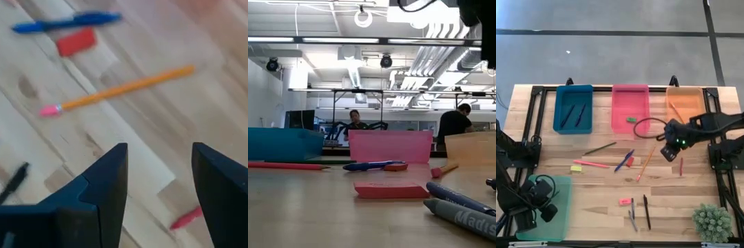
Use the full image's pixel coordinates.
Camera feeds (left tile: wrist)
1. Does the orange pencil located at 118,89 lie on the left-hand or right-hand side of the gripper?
left
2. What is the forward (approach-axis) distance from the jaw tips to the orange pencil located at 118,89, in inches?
7 in
